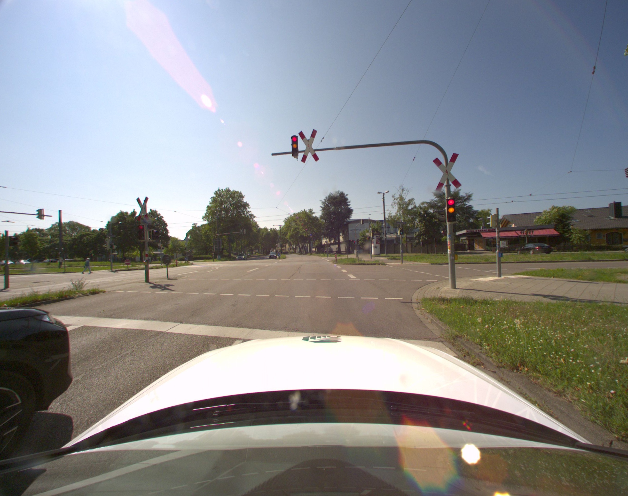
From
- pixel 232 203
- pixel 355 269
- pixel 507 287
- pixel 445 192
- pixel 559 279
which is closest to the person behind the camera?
pixel 507 287

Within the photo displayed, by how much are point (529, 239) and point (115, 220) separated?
84.3m

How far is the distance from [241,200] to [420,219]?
142 ft

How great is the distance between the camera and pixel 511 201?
2263cm

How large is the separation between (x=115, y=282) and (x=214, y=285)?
8161 mm

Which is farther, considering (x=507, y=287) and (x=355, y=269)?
(x=355, y=269)

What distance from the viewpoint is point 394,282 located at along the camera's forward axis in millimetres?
9956

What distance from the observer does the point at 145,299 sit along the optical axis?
7607mm

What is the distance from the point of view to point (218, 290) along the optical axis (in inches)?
350

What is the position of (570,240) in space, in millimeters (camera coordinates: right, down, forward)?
(37823, -908, 35195)

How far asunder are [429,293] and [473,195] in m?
73.0

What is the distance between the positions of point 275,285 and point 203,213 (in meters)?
57.3

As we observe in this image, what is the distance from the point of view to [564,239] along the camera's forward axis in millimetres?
36281

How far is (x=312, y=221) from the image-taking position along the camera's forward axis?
61.0 metres

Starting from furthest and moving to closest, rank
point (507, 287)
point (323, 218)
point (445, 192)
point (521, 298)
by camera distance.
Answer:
point (445, 192) > point (323, 218) > point (507, 287) > point (521, 298)

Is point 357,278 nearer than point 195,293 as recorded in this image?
No

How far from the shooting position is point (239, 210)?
198 ft

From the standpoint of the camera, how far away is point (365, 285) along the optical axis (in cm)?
934

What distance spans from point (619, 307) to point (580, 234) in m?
42.4

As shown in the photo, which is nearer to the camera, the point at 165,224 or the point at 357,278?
the point at 357,278

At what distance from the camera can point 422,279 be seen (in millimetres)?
10871

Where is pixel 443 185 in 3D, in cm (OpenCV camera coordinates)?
(451, -219, 849)

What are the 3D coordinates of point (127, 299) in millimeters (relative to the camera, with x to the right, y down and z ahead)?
(-6160, 1693, 7584)
